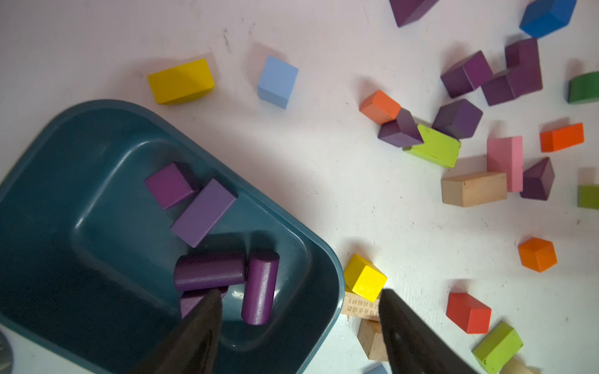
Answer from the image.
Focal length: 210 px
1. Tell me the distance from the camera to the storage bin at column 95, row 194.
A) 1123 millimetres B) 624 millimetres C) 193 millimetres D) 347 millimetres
C
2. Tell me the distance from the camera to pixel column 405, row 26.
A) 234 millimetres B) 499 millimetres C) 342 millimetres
A
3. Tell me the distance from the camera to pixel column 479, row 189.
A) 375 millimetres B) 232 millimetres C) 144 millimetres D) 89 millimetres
B
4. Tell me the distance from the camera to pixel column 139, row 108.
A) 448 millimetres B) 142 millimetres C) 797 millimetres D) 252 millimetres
B
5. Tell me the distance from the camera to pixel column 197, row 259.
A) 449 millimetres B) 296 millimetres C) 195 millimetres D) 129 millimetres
C
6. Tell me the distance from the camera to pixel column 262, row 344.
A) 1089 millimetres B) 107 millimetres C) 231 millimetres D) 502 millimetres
C
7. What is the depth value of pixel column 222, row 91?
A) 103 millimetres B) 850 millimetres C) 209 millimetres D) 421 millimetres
C
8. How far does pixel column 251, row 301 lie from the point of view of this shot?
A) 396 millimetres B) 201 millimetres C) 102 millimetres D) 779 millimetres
B
